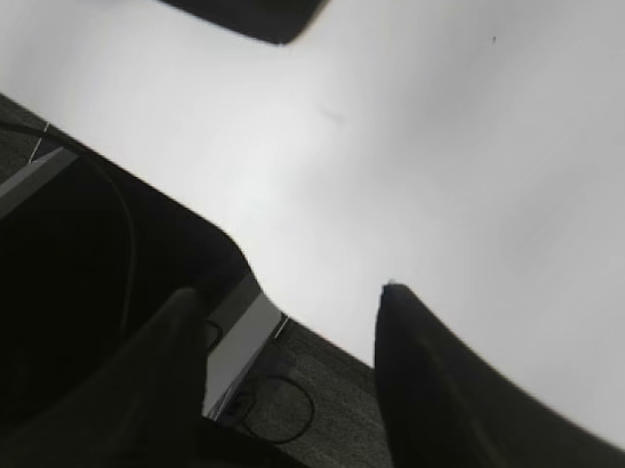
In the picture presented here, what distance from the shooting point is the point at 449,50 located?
0.917 feet

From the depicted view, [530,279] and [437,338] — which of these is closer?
[437,338]

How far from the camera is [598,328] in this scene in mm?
302

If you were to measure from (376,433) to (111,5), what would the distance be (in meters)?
1.200

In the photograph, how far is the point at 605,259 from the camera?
0.961 ft

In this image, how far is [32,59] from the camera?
0.314 meters

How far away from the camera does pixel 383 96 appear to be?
0.951 feet

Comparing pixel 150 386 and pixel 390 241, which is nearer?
pixel 150 386

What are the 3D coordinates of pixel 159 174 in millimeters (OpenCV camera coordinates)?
(-88, -34, 319)

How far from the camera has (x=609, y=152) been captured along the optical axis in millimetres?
280

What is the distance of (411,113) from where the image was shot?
290 mm

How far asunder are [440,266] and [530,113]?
90mm

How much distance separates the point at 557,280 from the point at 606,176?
0.058 m

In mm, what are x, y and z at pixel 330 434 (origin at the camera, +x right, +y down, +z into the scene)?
(42, 468, 1332)

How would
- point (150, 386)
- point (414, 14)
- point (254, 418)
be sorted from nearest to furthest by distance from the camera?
point (150, 386)
point (414, 14)
point (254, 418)

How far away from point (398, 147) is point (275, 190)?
7.0cm

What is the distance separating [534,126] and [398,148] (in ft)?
0.220

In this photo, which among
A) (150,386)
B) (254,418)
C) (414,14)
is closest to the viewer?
(150,386)

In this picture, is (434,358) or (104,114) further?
(104,114)

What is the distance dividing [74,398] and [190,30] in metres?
0.258

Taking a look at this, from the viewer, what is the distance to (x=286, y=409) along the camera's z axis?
131.5cm

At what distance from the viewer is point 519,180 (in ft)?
0.951

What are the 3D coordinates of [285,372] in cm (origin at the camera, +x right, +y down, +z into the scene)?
(-6.4, 32.2, 131.2)
